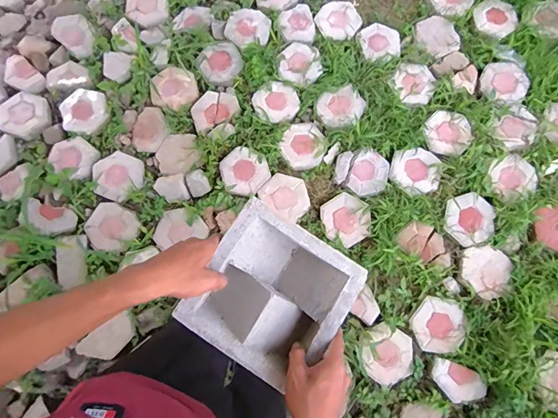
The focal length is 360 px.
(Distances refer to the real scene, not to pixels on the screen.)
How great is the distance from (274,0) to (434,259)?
1.340 m

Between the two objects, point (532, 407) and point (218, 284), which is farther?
point (532, 407)

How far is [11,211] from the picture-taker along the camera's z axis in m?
1.424

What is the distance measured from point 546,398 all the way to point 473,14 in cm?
155.2

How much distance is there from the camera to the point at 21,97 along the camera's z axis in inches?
61.36

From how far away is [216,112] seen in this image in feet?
5.141

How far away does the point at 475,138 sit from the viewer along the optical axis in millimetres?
1453

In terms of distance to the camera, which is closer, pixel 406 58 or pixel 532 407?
pixel 532 407

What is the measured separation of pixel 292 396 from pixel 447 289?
3.747 feet

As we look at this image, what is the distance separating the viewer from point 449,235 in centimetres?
143.8

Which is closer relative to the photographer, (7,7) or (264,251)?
(264,251)

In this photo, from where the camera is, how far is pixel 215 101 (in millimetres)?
1582

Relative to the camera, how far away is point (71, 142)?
1.546 m

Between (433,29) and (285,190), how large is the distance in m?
0.983

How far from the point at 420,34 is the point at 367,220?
87.7 centimetres

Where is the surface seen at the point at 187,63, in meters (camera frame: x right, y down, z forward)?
(-0.413, -0.655, 1.592)

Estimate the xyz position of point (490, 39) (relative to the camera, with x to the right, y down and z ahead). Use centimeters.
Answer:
(93.6, -75.4, 155.7)

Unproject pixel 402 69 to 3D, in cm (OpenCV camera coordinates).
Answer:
(54.1, -61.1, 155.0)

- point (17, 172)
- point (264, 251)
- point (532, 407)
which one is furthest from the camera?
point (17, 172)

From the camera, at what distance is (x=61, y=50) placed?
1.611 metres

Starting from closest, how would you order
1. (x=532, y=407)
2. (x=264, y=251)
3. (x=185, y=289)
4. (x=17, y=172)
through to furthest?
(x=185, y=289) → (x=264, y=251) → (x=532, y=407) → (x=17, y=172)

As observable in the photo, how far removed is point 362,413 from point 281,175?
0.923 meters

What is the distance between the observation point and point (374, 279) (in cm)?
142.8
